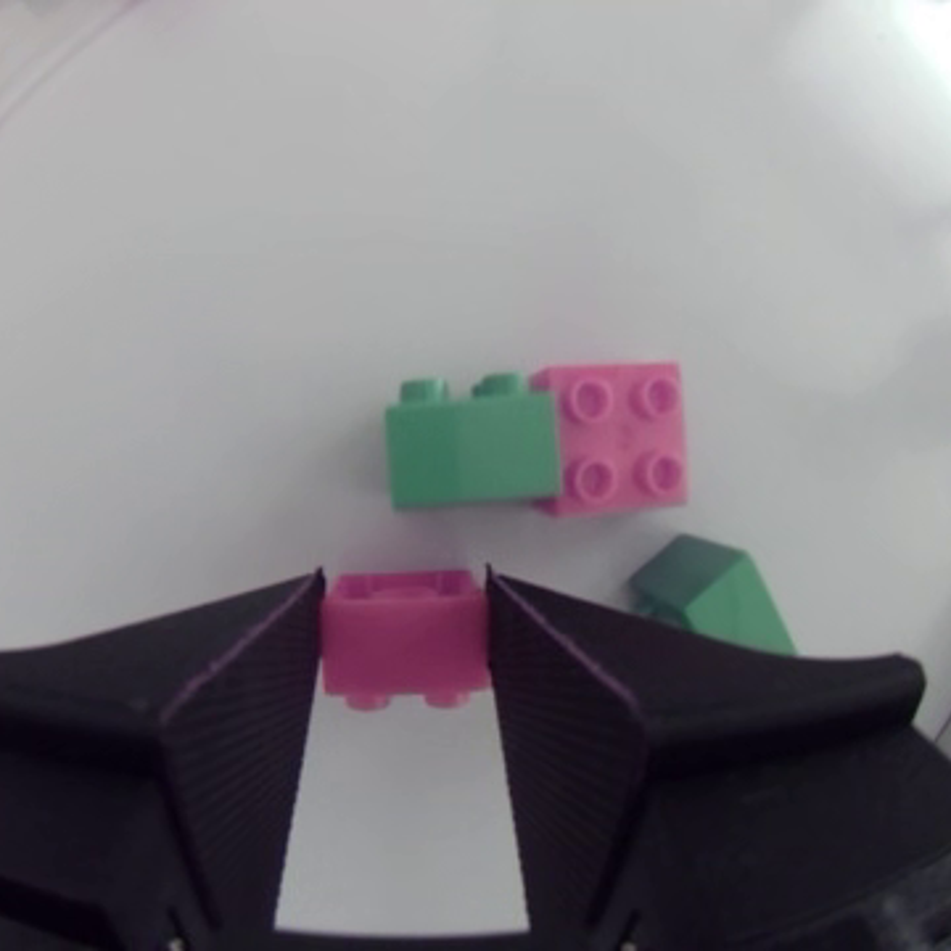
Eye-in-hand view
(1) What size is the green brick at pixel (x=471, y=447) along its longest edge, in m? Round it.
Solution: Around 0.03 meters, longest side.
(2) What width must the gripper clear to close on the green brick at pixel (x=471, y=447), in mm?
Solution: About 18 millimeters across.
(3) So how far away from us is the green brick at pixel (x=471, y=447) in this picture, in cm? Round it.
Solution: The depth is 11 centimeters.
